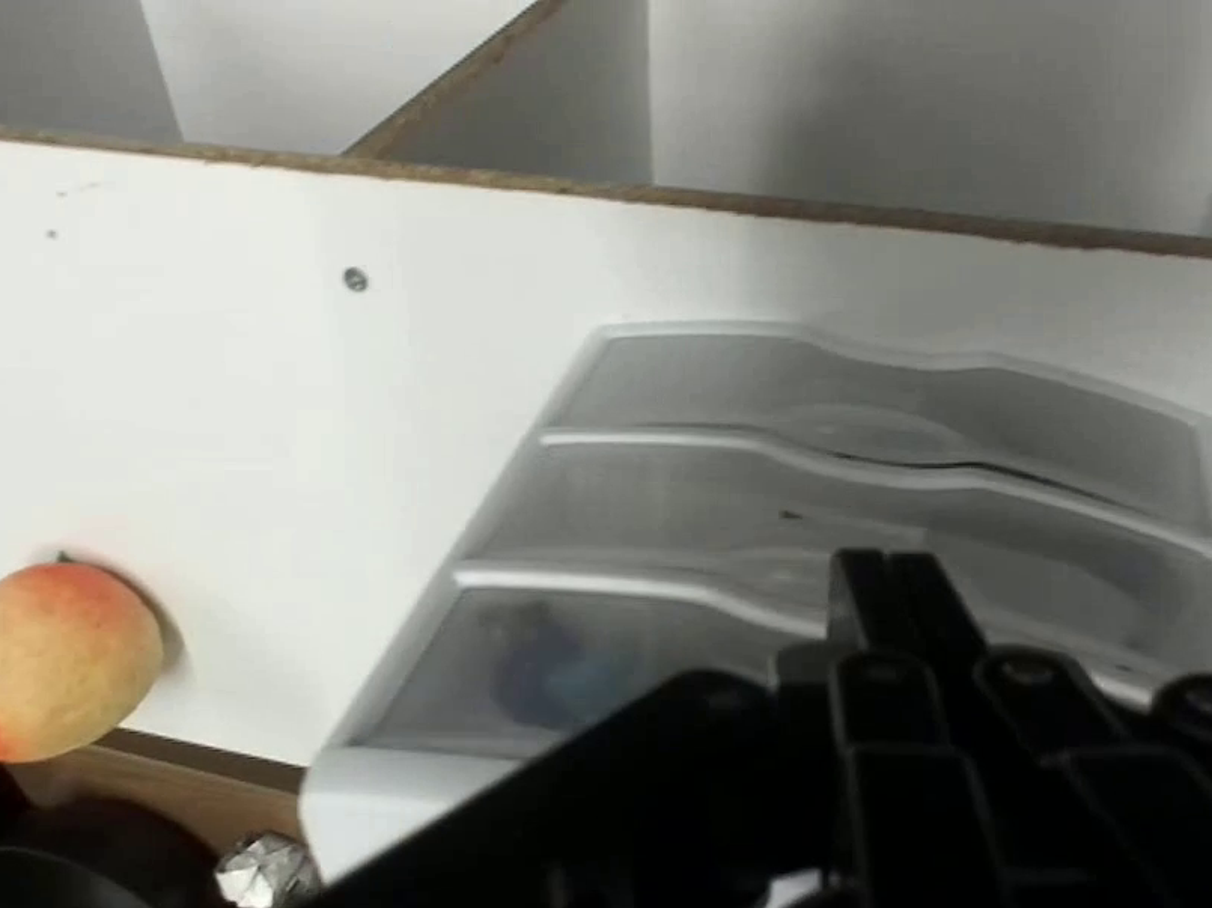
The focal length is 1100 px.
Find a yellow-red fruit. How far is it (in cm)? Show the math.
Position in the image: (56, 652)
Endpoints: (14, 574), (87, 743)
Size in pixels = sqrt((87 - 14)**2 + (743 - 574)**2) = 184 px
Actual size ~ 7.2 cm
Depth = focal length * actual size / size in pixels = 1100 * 7.2 / 184 = 43.0 cm
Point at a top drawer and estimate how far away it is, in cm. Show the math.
Position in the image: (899, 408)
Endpoints: (587, 362), (1203, 464)
Size in pixels = sqrt((1203 - 587)**2 + (464 - 362)**2) = 624 px
Actual size ~ 16.4 cm
Depth = focal length * actual size / size in pixels = 1100 * 16.4 / 624 = 28.9 cm
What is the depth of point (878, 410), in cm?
27.2
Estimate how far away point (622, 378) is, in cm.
29.9
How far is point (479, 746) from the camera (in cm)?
20.4
